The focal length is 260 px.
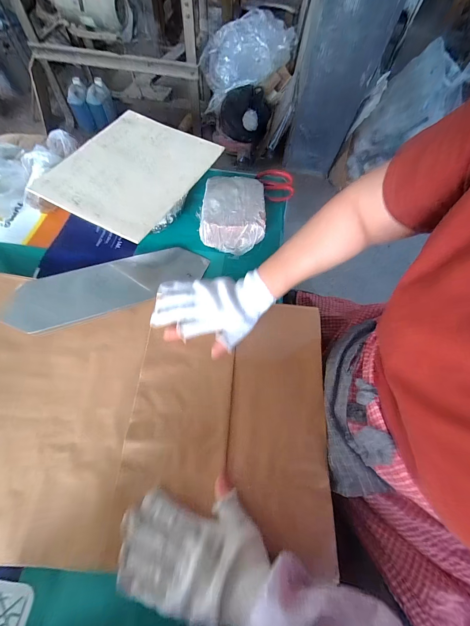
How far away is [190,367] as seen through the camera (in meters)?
0.400

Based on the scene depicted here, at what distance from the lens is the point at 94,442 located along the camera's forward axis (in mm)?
355

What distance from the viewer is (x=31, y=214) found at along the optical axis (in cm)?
54.7

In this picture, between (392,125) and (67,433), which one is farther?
(392,125)

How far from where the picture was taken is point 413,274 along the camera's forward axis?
0.245 meters

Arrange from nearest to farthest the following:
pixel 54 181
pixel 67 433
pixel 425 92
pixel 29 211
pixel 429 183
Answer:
pixel 429 183 → pixel 67 433 → pixel 54 181 → pixel 29 211 → pixel 425 92

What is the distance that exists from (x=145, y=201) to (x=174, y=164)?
0.105 metres

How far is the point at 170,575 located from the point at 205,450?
0.124 m

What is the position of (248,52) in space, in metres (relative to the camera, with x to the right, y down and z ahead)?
(0.075, -1.410, 1.430)

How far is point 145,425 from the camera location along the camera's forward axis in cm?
36.2

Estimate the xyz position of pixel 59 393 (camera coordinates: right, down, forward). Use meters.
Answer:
(-0.254, 0.116, 0.382)

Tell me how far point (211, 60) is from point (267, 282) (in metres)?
1.749

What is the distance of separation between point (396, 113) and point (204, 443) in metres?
1.542

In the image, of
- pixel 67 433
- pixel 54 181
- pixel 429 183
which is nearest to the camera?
pixel 429 183

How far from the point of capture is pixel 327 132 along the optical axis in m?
1.305

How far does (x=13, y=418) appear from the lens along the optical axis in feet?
1.174

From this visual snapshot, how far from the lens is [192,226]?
0.537 m

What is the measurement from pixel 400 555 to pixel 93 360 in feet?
1.591

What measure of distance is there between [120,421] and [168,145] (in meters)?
0.518

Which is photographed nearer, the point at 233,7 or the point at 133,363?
the point at 133,363

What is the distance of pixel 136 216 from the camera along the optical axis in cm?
43.8

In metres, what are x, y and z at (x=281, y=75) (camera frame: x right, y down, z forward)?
(0.270, -1.387, 1.545)

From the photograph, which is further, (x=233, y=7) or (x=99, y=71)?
(x=233, y=7)
